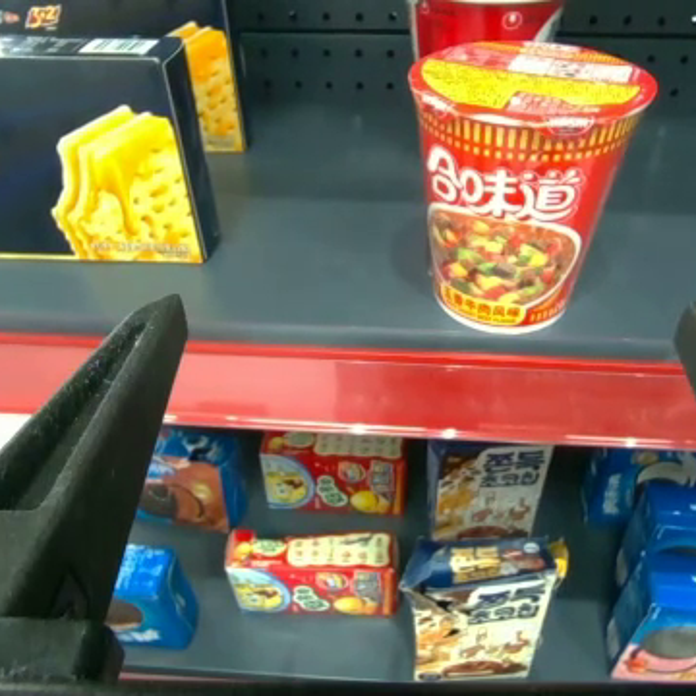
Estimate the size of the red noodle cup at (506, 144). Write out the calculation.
True size ~ 12.2 cm
Endpoints: (439, 302), (550, 43)
Size in the image = sqrt((550 - 439)**2 + (302 - 43)**2) = 282 px
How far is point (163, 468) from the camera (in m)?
0.609
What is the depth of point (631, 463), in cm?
61.0
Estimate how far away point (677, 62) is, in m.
0.468
